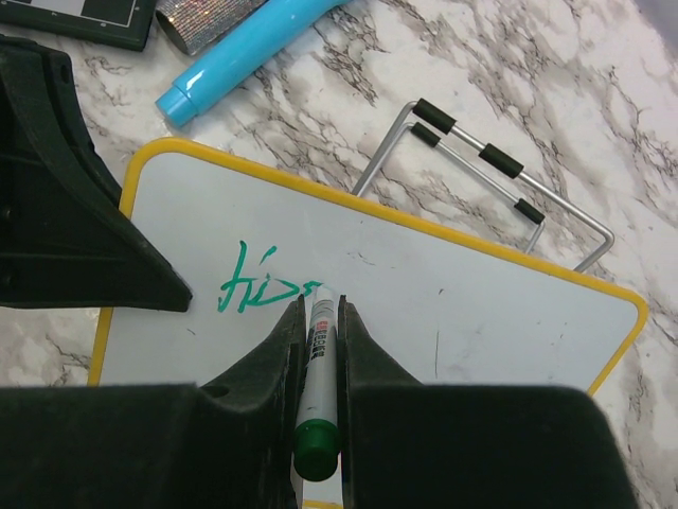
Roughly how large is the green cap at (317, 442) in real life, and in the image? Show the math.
Real size ≈ 1.2 cm
Edge pixels: (317, 419), (317, 480)
Size in the image = 480 - 419 = 61 px
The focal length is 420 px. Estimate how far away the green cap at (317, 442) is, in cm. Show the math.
Depth = focal length × real size / size in the image = 420 × 1.2 / 61 = 8.3 cm
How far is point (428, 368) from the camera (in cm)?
23.8
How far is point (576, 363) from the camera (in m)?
0.25
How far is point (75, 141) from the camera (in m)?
0.17
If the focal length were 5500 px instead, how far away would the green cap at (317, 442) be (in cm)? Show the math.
Depth = focal length × real size / size in the image = 5500 × 1.2 / 61 = 108.2 cm
